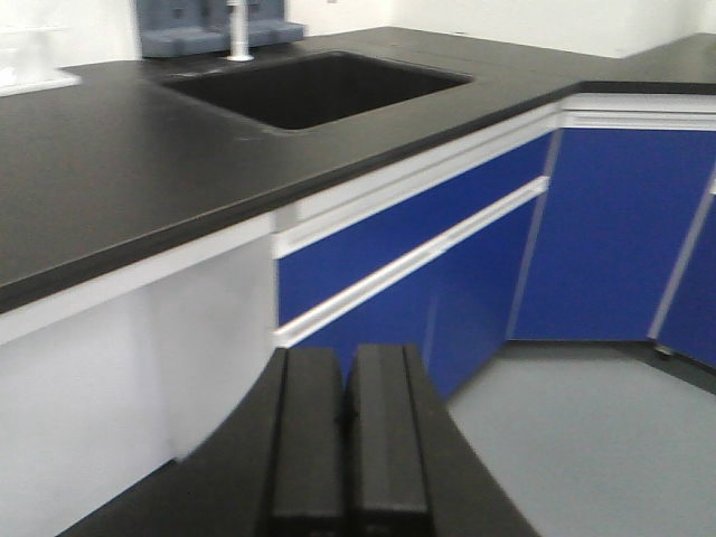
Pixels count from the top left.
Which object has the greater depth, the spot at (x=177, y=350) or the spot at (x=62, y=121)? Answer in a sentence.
Of the spot at (x=177, y=350) and the spot at (x=62, y=121), the one with the larger depth is the spot at (x=177, y=350).
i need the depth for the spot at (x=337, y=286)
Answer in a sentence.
The camera's distance to the spot at (x=337, y=286) comes out to 30.7 inches.
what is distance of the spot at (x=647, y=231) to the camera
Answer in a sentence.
The spot at (x=647, y=231) is at a depth of 52.5 inches.
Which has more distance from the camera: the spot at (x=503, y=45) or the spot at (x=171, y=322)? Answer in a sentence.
Between the spot at (x=171, y=322) and the spot at (x=503, y=45), the more distant from the lens is the spot at (x=503, y=45).
